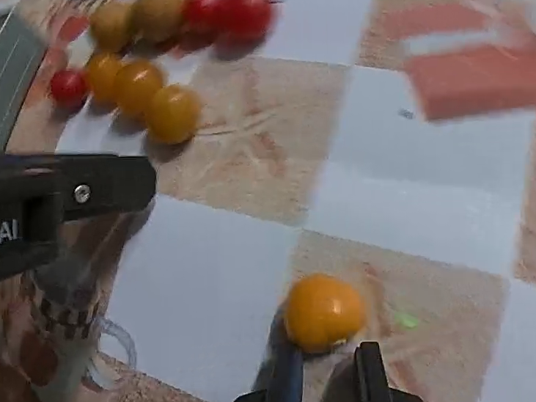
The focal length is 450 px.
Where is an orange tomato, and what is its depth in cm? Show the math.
Pixel: (322, 311)
Opposite edges: (285, 331), (358, 290)
Size in the image = √((358 − 285)² + (331 − 290)²) = 84 px
Real size ≈ 2.4 cm
Depth = focal length × real size / size in the image = 450 × 2.4 / 84 = 12.9 cm
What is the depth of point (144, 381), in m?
0.14
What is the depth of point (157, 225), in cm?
15.8
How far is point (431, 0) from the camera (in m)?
0.15
